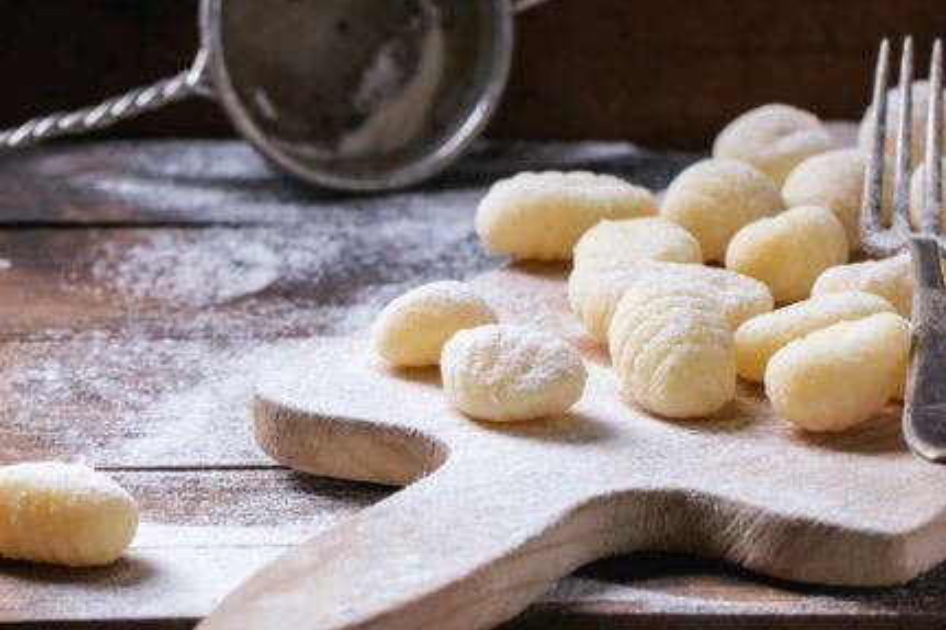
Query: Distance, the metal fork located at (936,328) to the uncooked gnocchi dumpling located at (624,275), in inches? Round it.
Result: about 3 in
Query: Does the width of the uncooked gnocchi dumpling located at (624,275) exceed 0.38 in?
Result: yep
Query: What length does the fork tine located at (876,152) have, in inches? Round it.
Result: about 2 in
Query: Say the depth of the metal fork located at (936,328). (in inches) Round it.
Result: about 24 in
